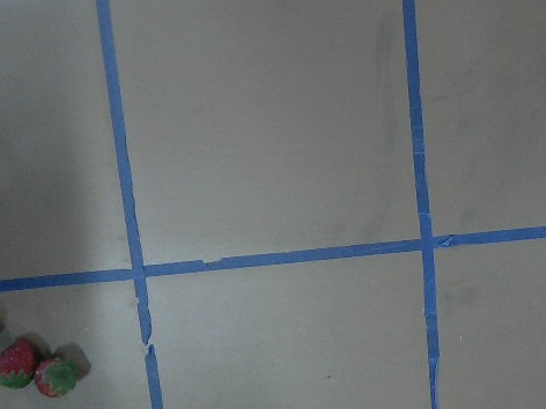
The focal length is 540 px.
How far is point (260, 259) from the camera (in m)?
0.454
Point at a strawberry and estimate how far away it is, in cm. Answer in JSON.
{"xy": [15, 365], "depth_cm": 43.1}
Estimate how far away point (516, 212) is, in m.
0.454
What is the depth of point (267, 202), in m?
0.447
